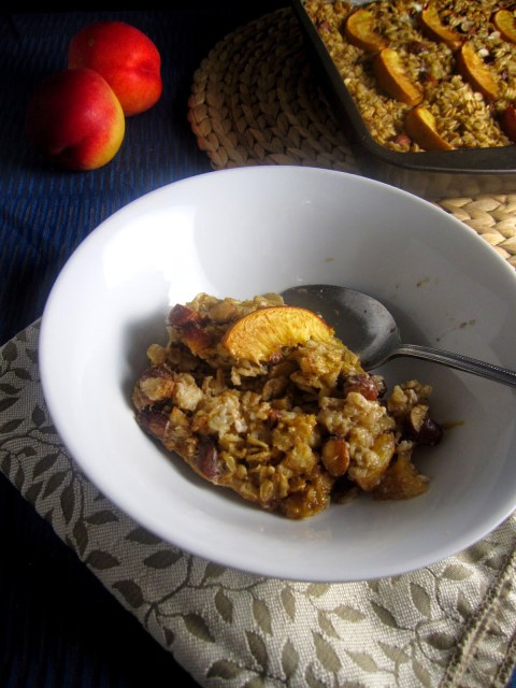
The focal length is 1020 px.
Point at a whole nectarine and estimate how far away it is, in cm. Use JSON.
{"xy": [75, 119], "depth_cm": 61.1}
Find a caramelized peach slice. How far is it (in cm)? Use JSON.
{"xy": [273, 332], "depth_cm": 45.0}
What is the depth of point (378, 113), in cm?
64.3
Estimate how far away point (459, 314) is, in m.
0.474
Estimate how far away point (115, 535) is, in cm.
44.3
